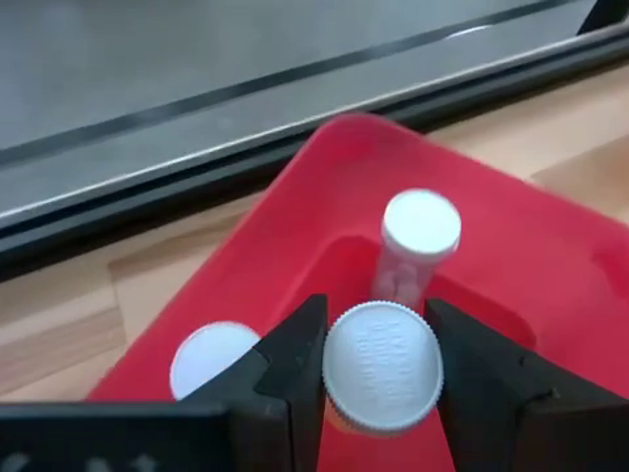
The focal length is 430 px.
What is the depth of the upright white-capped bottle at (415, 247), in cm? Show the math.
Physical size: about 2.1 cm
Edge pixels: (383, 239), (446, 255)
Size in the image = sqrt((446 - 383)^2 + (255 - 239)^2) = 65 px
Distance from the camera = focal length * physical size / size in the image = 430 * 2.1 / 65 = 13.9 cm
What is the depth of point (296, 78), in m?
1.56
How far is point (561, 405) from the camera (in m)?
0.06
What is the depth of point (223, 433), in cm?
3.7
